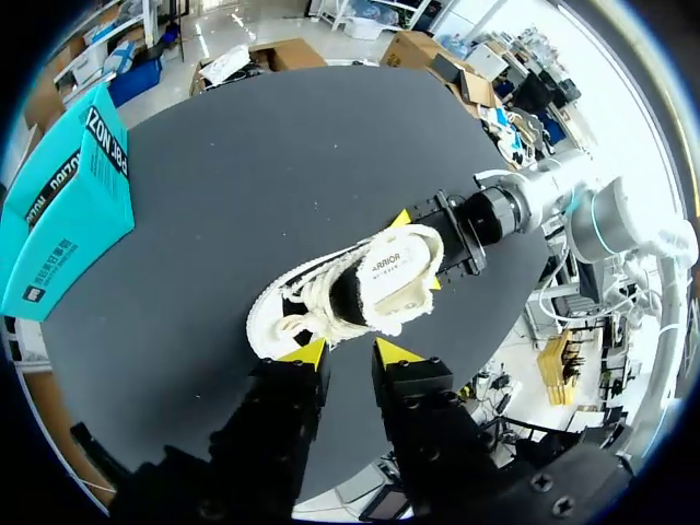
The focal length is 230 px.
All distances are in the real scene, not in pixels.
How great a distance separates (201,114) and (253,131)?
0.118m

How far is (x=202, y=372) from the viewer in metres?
0.210

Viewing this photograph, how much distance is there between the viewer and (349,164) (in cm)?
33.6

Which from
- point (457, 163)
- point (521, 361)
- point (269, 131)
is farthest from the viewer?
point (521, 361)

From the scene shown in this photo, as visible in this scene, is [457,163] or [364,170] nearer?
[364,170]

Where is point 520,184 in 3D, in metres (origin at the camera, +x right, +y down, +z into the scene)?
(0.240, -0.103, 0.255)

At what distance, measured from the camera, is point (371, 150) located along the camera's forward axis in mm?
356

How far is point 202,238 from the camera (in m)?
0.247

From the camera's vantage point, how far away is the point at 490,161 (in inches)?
18.97

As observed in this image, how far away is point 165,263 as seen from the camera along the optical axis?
0.224 metres

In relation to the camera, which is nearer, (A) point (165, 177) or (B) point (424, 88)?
(A) point (165, 177)

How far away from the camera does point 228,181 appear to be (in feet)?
0.896

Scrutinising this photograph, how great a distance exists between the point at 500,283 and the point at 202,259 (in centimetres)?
49.4

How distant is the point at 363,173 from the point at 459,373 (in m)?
0.356

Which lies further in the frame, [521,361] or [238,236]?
[521,361]

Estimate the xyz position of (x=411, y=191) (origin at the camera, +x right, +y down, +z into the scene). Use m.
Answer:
(0.097, -0.105, 0.360)

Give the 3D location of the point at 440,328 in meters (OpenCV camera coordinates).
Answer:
(0.132, 0.109, 0.317)

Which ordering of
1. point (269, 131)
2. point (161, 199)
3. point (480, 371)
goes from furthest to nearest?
point (480, 371)
point (269, 131)
point (161, 199)

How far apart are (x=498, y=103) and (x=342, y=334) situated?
1.896 meters

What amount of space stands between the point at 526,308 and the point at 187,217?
1.975 metres

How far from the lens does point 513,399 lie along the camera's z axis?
1.254 metres

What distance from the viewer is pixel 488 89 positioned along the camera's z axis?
100.4 cm

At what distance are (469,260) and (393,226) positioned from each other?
0.384ft
